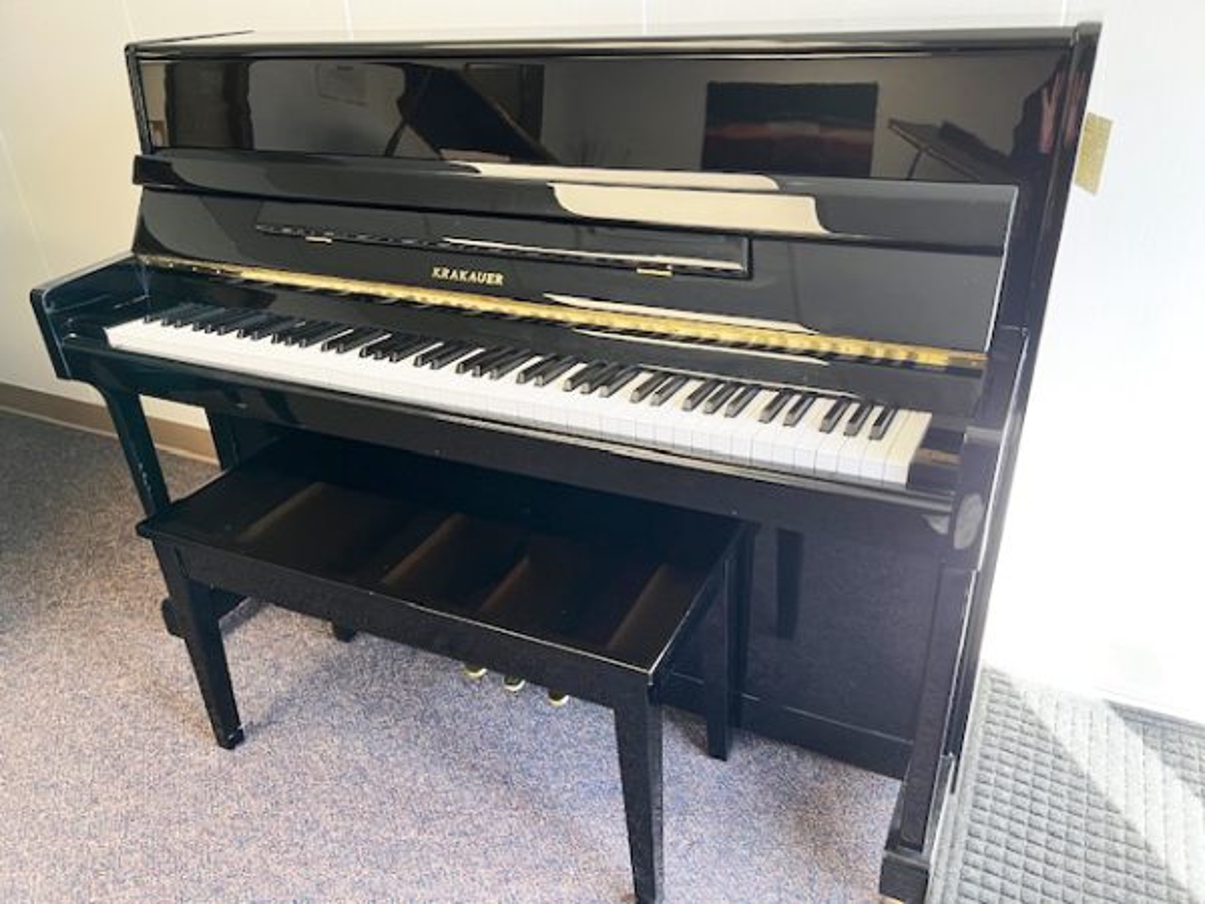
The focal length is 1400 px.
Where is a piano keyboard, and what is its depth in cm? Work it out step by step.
Position in the image: (547, 390)
Edges: (107, 330), (914, 450)
Size in the image = sqrt((914 - 107)**2 + (450 - 330)**2) = 816 px
Actual size ~ 108.2 cm
Depth = focal length * actual size / size in the image = 1400 * 108.2 / 816 = 185.6 cm
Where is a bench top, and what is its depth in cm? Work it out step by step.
Position in the image: (464, 543)
Edges: (151, 519), (705, 585)
Size in the image = sqrt((705 - 151)**2 + (585 - 519)**2) = 558 px
Actual size ~ 81.6 cm
Depth = focal length * actual size / size in the image = 1400 * 81.6 / 558 = 204.7 cm
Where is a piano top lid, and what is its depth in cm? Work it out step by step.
Position in the image: (593, 47)
Edges: (127, 47), (1091, 31)
Size in the image = sqrt((1091 - 127)**2 + (47 - 31)**2) = 964 px
Actual size ~ 135.4 cm
Depth = focal length * actual size / size in the image = 1400 * 135.4 / 964 = 196.6 cm
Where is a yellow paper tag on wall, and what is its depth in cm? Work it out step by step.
Position in the image: (1091, 153)
Edges: (1085, 189), (1099, 117)
Size in the image = sqrt((1099 - 1085)**2 + (189 - 117)**2) = 73 px
Actual size ~ 9.9 cm
Depth = focal length * actual size / size in the image = 1400 * 9.9 / 73 = 189.9 cm
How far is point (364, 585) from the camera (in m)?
1.963
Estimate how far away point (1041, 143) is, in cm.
168.9
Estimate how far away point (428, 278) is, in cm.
200.3
